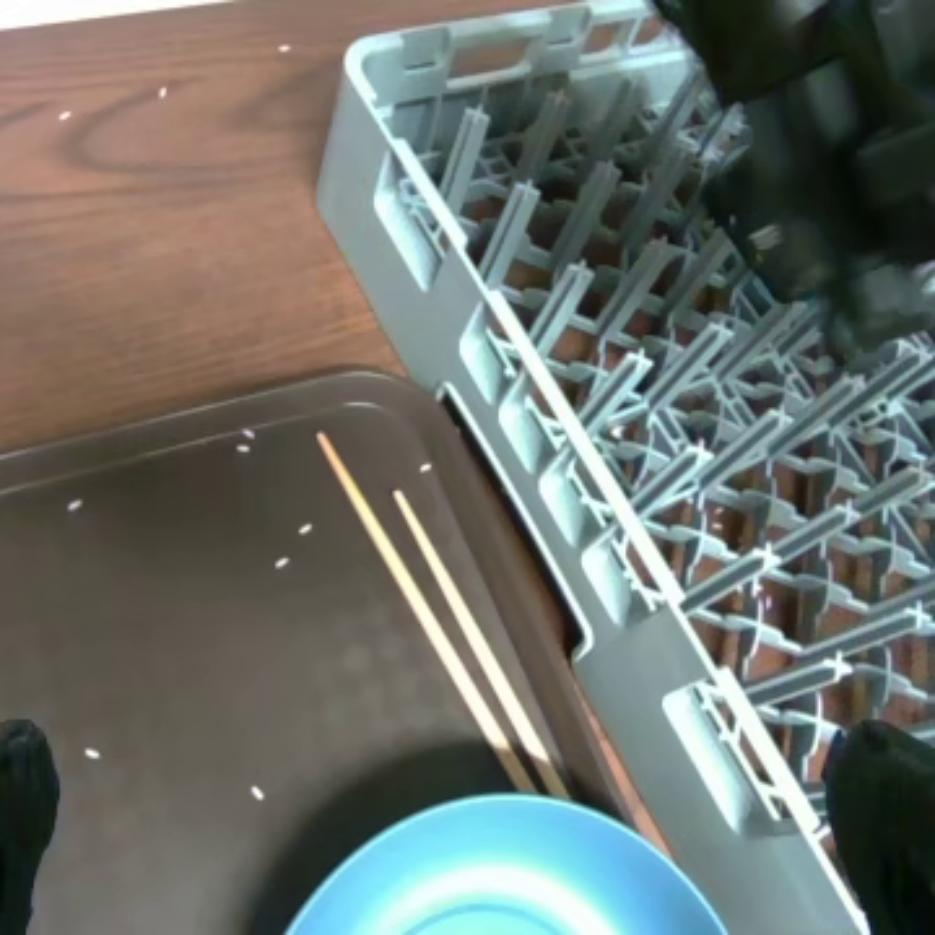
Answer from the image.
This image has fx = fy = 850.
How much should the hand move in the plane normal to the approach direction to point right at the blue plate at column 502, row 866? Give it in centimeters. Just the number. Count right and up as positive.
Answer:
(2.3, -22.8)
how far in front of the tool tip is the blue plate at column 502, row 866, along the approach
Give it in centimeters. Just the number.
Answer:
16.9
